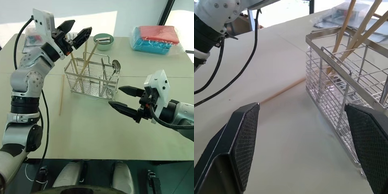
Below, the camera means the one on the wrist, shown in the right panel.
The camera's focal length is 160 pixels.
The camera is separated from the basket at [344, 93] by 231 mm.
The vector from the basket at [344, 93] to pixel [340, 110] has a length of 39 mm.
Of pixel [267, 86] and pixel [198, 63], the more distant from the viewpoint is pixel [267, 86].
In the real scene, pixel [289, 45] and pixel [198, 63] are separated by 404 mm, point to point.
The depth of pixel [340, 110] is 259 mm.
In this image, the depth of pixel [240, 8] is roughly 219 mm.
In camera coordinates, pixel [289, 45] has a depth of 597 mm.
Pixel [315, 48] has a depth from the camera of 272 mm.
